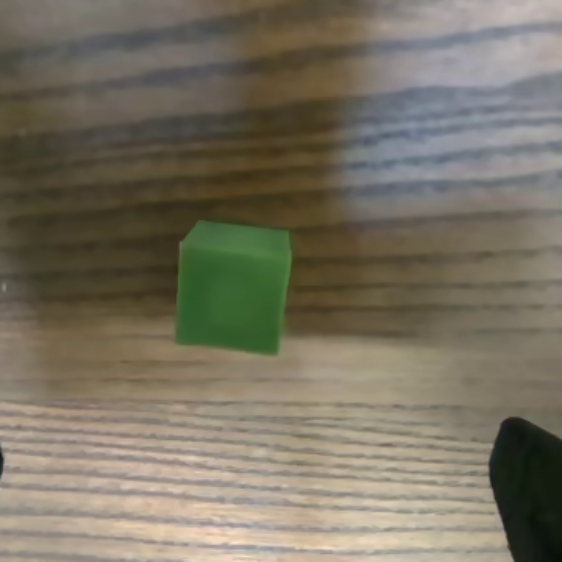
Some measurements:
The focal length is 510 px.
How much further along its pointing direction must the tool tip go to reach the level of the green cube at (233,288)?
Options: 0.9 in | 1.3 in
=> 1.3 in
